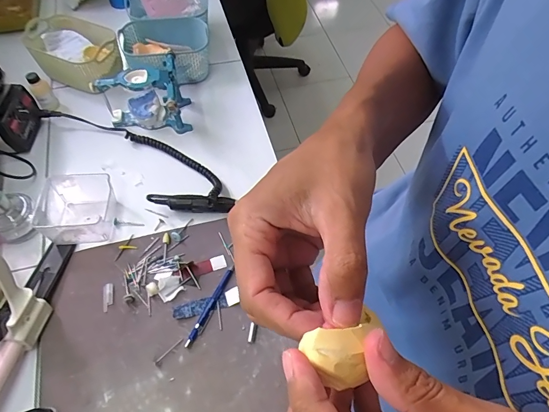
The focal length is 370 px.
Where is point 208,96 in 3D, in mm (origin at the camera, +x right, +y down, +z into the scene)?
(-135, -224, 757)

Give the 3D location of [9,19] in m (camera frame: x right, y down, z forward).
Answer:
(-0.635, -0.444, 0.880)

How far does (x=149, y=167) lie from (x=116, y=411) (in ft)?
1.248

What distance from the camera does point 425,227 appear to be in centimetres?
27.2

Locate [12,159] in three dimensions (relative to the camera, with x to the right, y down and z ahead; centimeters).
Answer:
(-46.8, -8.3, 65.7)

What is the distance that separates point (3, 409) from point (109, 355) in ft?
0.402

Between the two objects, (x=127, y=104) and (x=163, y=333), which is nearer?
(x=163, y=333)

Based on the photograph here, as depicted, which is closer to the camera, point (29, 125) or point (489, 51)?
point (489, 51)

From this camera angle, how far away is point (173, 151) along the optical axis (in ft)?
2.180

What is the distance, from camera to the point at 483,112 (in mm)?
205

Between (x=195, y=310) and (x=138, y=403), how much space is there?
0.131m

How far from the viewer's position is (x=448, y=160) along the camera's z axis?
0.783 ft

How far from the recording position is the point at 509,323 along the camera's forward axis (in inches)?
7.60

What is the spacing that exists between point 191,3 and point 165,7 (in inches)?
2.15

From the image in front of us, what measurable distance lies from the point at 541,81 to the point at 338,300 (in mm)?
137

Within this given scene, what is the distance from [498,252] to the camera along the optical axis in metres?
0.199

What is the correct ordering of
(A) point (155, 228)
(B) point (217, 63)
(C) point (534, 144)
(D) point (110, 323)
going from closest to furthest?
1. (C) point (534, 144)
2. (D) point (110, 323)
3. (A) point (155, 228)
4. (B) point (217, 63)

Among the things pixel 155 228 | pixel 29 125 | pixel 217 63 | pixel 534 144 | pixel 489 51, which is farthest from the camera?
pixel 217 63

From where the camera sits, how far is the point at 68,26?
78.1 centimetres

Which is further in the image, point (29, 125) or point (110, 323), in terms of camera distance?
point (29, 125)

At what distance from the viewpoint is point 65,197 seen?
601 millimetres

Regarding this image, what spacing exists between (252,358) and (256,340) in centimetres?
2.4

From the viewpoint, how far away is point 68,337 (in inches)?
19.71
